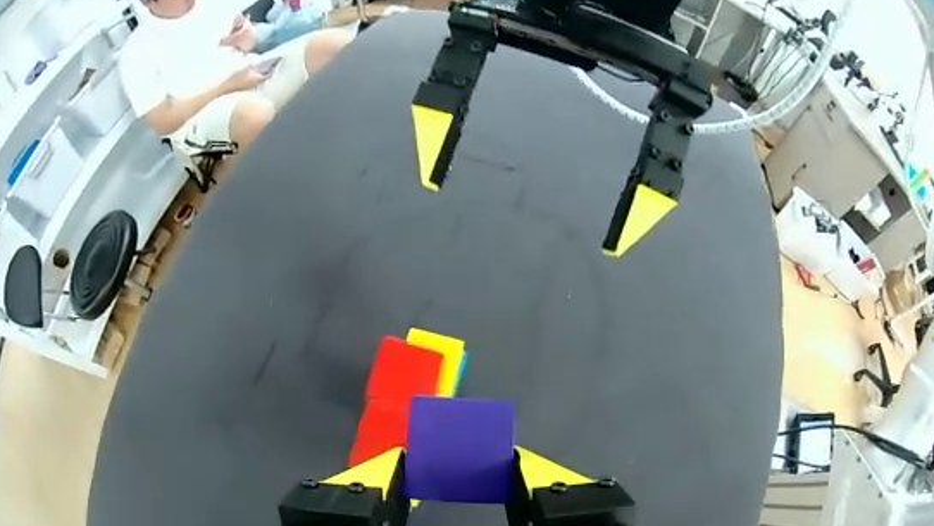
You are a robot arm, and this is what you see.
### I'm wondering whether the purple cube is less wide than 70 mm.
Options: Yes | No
Yes

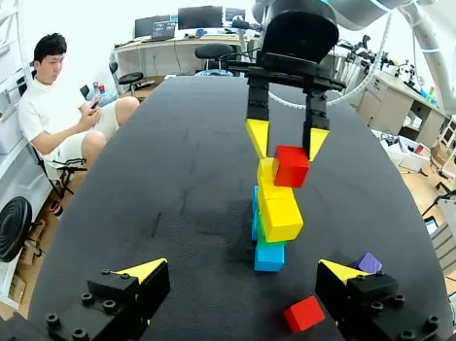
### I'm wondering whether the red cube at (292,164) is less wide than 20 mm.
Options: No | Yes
No

